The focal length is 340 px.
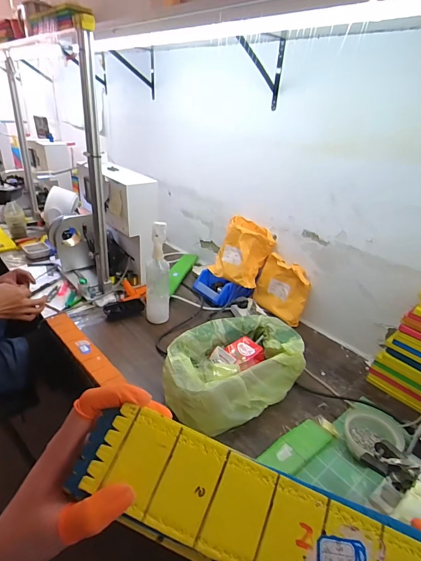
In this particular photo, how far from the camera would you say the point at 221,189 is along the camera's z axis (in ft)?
3.65

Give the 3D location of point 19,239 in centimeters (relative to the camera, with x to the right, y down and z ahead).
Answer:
(-75.1, -16.2, 132.4)

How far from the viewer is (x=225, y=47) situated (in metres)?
0.96

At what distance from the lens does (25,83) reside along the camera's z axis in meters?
2.27

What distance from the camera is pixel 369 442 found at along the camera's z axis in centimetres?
59.8

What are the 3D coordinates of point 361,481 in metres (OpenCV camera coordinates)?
(0.252, 0.335, 0.562)

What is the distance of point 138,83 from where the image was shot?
1.30 metres

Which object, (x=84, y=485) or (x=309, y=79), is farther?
(x=309, y=79)

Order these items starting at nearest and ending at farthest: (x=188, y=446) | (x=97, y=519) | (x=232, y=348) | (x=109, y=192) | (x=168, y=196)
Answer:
(x=97, y=519)
(x=188, y=446)
(x=232, y=348)
(x=109, y=192)
(x=168, y=196)

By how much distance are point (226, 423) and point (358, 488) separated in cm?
23.7

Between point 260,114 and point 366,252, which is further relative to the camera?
point 260,114

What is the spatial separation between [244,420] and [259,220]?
1.951 feet

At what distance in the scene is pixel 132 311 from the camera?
0.96 metres

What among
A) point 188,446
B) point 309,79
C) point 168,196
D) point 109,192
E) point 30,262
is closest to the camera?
point 188,446

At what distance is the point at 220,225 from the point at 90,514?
101.1cm

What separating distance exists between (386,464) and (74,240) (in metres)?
1.00

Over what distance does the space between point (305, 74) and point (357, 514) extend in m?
0.92

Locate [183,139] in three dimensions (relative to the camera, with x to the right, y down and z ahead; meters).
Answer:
(-0.097, -0.503, 1.197)

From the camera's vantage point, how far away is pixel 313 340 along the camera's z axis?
2.991 ft

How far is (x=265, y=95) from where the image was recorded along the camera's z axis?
2.935 feet

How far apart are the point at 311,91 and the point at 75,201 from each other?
947 mm

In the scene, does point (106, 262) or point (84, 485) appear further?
point (106, 262)

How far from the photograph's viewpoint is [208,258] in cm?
125.2
